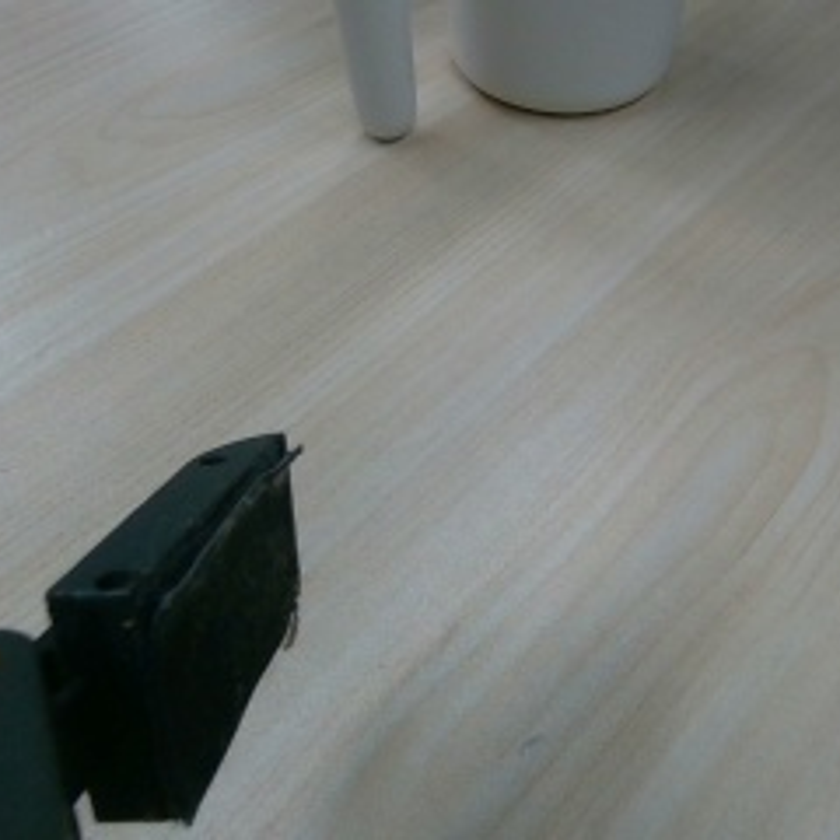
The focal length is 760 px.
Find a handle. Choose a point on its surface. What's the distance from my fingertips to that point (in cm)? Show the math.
Where the fingertips would meet: pixel (583, 470), depth ~ 11.4 cm
Handle: pixel (386, 68), depth ~ 20.2 cm
Ahead = object depth - fingertip depth = 20.2 - 11.4 = 8.8 cm
Right of the fingertips ~ -4.5 cm
Down from the fingertips ~ -10.2 cm
Distance = sqrt(ahead**2 + right**2 + down**2) = sqrt(8.8**2 + (-4.5)**2 + (-10.2)**2) = 14.2 cm
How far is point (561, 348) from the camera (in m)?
0.177
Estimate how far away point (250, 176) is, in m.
0.209
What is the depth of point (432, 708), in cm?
12.8
